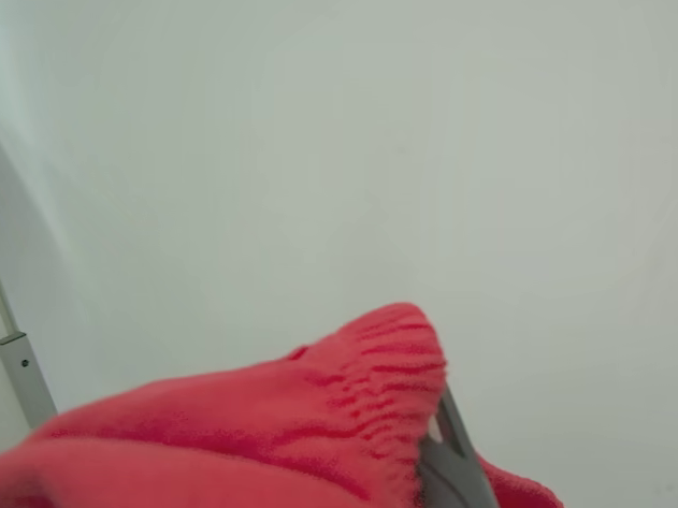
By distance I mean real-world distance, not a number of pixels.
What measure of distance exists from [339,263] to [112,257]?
373 millimetres

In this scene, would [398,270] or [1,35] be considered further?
[1,35]

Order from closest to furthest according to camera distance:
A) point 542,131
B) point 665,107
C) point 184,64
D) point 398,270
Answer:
1. point 665,107
2. point 542,131
3. point 398,270
4. point 184,64

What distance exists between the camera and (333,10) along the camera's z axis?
64.5cm

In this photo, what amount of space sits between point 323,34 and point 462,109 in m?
0.193

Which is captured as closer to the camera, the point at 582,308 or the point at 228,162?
the point at 582,308

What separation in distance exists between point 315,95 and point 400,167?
14.2 centimetres

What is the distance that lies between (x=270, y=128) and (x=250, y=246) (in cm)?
17.9

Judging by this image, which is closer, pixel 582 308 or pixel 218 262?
pixel 582 308

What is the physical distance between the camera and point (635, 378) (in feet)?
1.748

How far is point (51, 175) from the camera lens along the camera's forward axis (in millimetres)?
868

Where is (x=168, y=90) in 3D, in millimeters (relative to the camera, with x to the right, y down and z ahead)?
(-243, -230, 834)

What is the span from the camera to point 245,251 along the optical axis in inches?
32.89

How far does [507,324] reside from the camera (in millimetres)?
610

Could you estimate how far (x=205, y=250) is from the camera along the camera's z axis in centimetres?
84.8

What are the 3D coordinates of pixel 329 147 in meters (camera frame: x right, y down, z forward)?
(-0.011, -0.132, 0.697)

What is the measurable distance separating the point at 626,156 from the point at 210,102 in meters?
0.553

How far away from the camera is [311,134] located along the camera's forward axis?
708 millimetres

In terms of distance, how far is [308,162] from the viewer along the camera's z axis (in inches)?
28.44

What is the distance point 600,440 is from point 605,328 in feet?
0.487

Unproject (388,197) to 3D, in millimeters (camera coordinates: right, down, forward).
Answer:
(61, -70, 665)

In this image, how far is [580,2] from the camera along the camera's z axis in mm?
493

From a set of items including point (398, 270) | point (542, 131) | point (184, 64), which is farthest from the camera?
point (184, 64)
